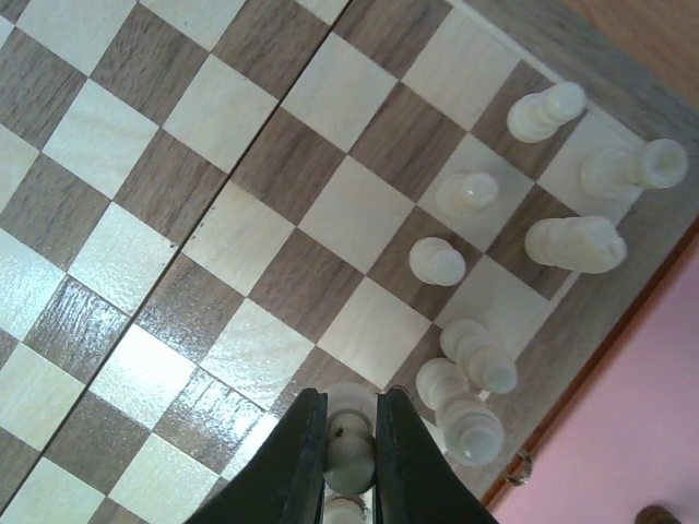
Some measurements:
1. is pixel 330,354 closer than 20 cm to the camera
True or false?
true
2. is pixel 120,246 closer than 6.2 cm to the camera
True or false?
false
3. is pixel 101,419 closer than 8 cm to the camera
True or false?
false
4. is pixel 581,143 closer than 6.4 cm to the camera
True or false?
false
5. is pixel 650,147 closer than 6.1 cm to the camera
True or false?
false
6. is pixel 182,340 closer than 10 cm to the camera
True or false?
false
